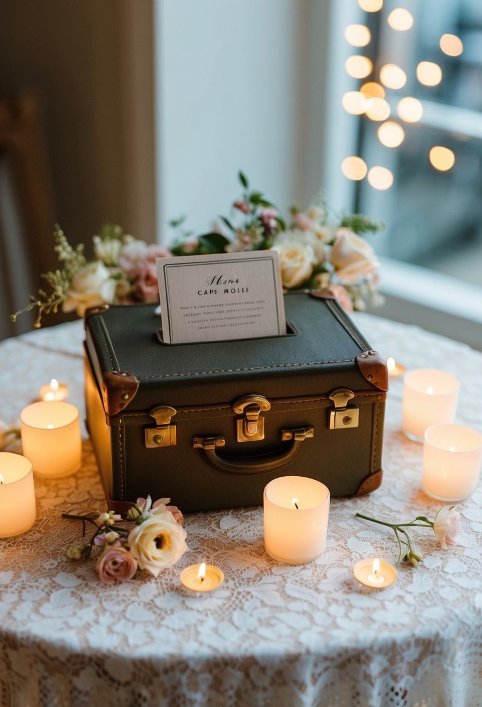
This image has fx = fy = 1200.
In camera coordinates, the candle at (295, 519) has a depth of 104.8 centimeters.
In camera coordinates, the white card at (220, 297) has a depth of 116.1 centimeters.
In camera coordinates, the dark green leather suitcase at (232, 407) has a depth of 110.8 centimeters.
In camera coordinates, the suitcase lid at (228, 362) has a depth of 112.4 centimeters.
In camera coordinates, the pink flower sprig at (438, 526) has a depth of 108.7 centimeters.
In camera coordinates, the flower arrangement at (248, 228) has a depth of 139.9 centimeters.
